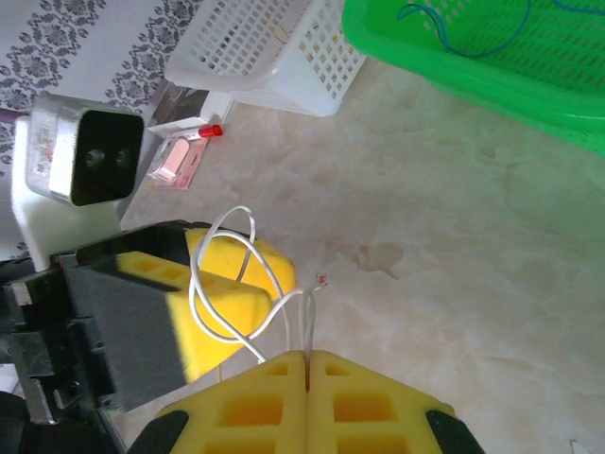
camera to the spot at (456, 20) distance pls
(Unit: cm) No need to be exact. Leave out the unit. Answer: 31
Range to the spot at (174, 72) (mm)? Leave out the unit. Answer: 449
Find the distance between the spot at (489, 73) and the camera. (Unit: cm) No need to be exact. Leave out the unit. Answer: 18
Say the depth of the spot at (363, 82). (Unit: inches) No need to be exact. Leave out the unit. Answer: 15
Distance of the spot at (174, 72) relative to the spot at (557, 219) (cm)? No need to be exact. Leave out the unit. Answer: 43
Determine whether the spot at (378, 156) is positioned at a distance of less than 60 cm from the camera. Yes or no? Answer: Yes
